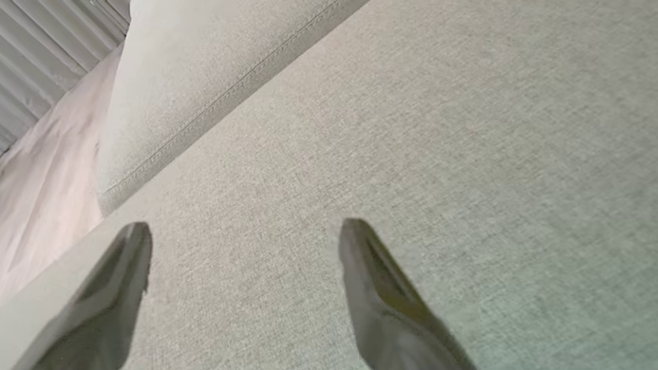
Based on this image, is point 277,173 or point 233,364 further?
point 277,173

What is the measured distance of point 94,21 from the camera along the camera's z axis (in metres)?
3.222

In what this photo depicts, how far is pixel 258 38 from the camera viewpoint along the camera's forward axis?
1.780 ft

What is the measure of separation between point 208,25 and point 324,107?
0.419 m

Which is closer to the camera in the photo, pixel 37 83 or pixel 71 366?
pixel 71 366

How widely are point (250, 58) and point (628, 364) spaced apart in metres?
0.480

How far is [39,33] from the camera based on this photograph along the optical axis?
3148 mm

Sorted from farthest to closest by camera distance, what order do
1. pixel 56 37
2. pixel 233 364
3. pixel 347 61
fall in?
1. pixel 56 37
2. pixel 347 61
3. pixel 233 364

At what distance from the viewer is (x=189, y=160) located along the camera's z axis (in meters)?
0.372

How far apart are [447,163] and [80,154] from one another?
86.38 inches

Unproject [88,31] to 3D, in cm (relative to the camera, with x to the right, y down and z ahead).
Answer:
(-177.2, -115.2, 324.4)

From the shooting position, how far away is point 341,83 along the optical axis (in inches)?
11.82

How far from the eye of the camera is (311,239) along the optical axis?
21.6 cm

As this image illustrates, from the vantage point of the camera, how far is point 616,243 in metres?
0.154

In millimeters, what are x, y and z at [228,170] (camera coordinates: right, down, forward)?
(-66, -10, 303)

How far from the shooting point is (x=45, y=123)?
3.104 meters

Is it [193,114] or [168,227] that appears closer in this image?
[168,227]

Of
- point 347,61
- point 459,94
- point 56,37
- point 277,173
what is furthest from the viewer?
point 56,37

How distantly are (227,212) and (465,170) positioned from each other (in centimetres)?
13.3

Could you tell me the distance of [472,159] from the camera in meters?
0.200

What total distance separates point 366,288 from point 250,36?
51.2cm

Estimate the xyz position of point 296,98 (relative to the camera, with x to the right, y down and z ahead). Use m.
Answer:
(-0.023, -0.059, 0.323)

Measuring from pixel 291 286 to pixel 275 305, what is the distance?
0.034ft
